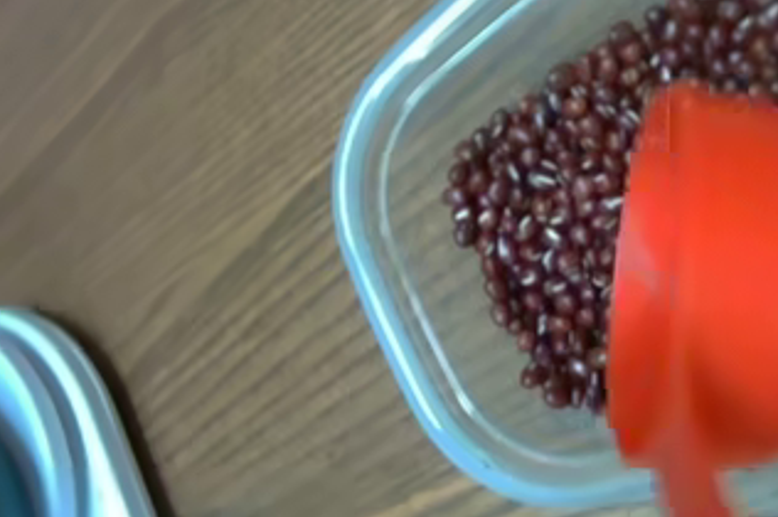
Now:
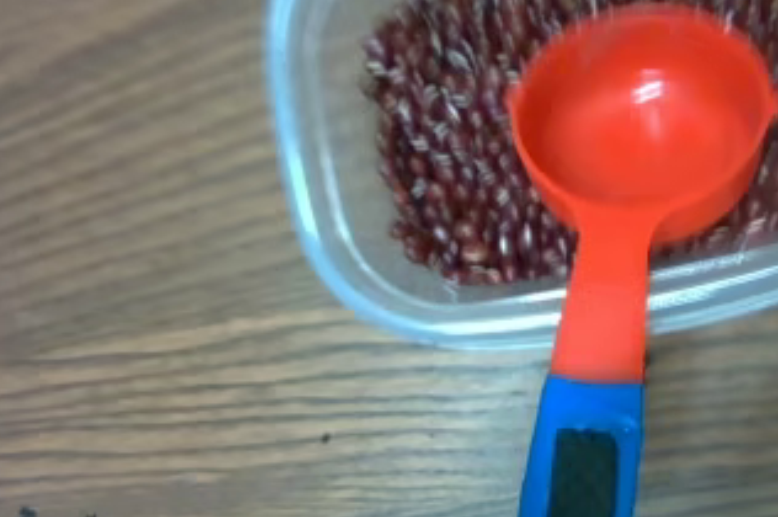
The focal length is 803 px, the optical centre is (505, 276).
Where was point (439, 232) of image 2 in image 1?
[576, 366]
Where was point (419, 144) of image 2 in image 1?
[529, 279]
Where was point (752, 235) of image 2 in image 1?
out of view
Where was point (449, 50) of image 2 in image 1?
[530, 175]
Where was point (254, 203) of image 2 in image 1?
hidden
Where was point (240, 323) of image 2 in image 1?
[422, 498]
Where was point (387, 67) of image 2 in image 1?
[474, 213]
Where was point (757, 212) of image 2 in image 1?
out of view
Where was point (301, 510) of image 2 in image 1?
out of view
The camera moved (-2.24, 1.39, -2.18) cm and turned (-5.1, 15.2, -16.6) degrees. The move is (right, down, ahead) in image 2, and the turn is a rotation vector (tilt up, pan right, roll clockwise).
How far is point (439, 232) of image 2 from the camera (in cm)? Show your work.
Match in image 1: (576, 366)
Lens distortion: small
Corrected for the turn = (576, 366) rotated by (5.1, -15.2, 16.6) degrees = (346, 281)
Disparity in x = 346 - 439 = -93 px
Pixels from centre = 346 - 505 = -159 px
Depth = (focal length * move right - pixels from centre * move ahead) / disparity = (803 * (-2.24) - (-159) * (-2.18)) / (-93) = (-1798.72 - 346.62) / (-93) = -2145.34 / (-93) = 23.1 cm
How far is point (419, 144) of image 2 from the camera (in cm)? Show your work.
Match in image 1: (529, 279)
Lens distortion: small
Corrected for the turn = (529, 279) rotated by (5.1, -15.2, 16.6) degrees = (324, 183)
Disparity in x = 324 - 419 = -95 px
Pixels from centre = 324 - 505 = -181 px
Depth = (focal length * move right - pixels from centre * move ahead) / disparity = (803 * (-2.24) - (-181) * (-2.18)) / (-95) = (-1798.72 - 394.58) / (-95) = -2193.3 / (-95) = 23.1 cm
